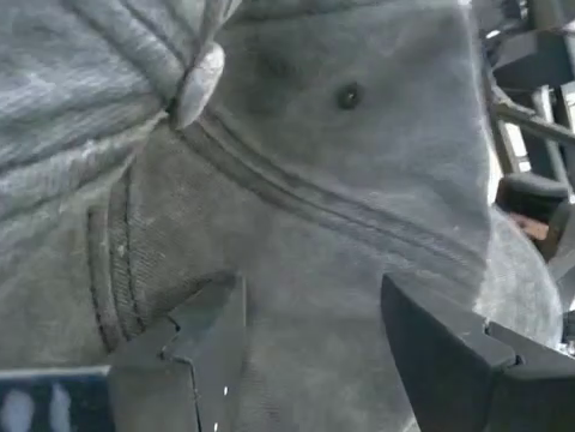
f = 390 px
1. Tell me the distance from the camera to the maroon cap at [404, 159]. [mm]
Not found
